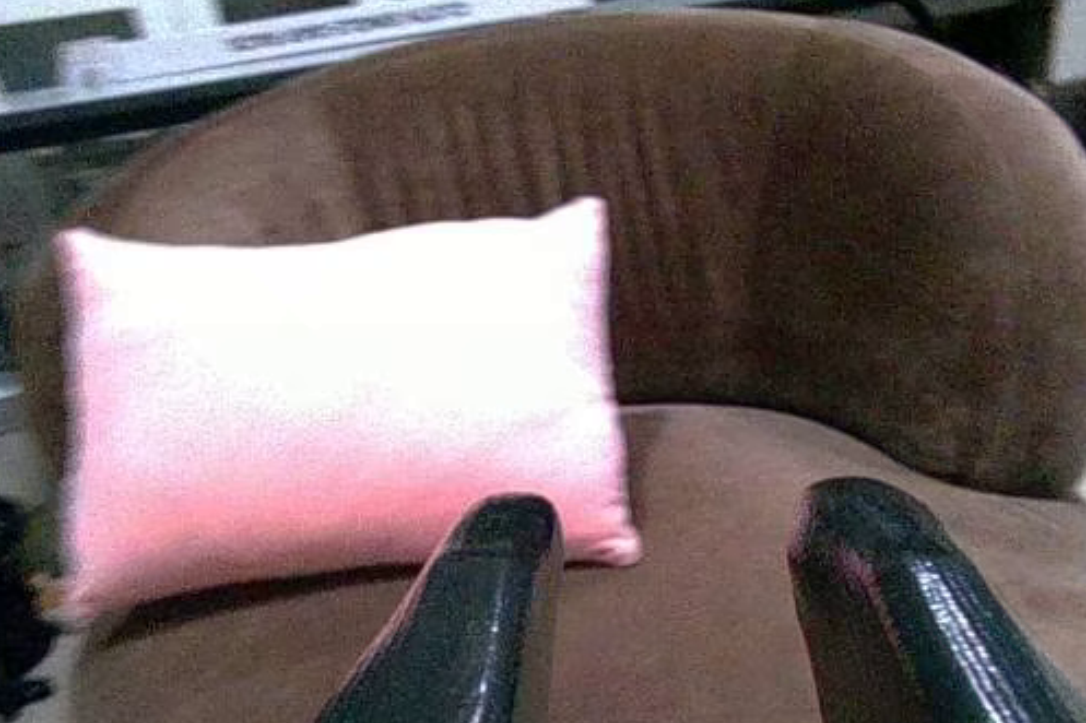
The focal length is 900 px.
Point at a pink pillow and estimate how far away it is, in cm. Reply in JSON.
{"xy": [291, 409], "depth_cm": 58.8}
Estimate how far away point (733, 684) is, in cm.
51.1
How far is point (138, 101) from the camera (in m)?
0.905
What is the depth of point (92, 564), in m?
0.599
